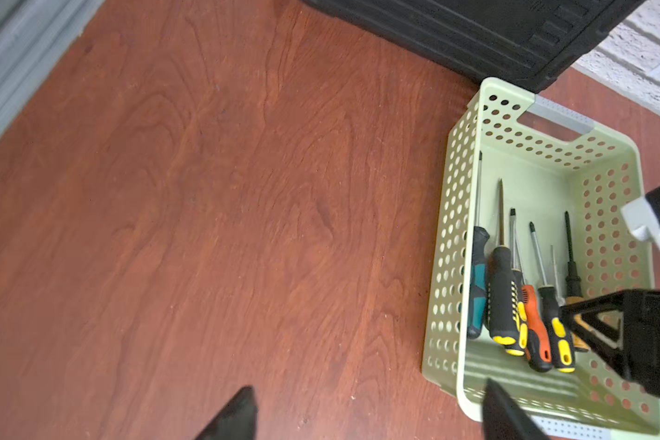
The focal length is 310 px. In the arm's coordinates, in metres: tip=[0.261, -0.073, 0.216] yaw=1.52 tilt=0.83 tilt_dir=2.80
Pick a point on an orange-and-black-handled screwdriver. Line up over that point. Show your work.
Orange-and-black-handled screwdriver: pixel (532, 330)
Going straight down, the gripper lands at: (305, 344)
Gap right in the image ≈ 0.231 m
Gap up in the image ≈ 0.010 m
Image right, in the arm's axes = (cos(yaw), sin(yaw)) = (cos(1.52), sin(1.52)) = (0.051, 0.999)
Image up, in the arm's axes = (-sin(yaw), cos(yaw)) = (-0.999, 0.051)
Move = gap right × image right + gap up × image up = 0.231 × (0.051, 0.999) + 0.010 × (-0.999, 0.051) = (0.002, 0.231) m
New position = tip + move = (0.261, -0.073) + (0.002, 0.231) = (0.263, 0.158) m
Length of the move = √(0.002² + 0.231²) = 0.231 m
Lined up before moving (within 0.02 m)? 0.231 ≥ 0.02, so no
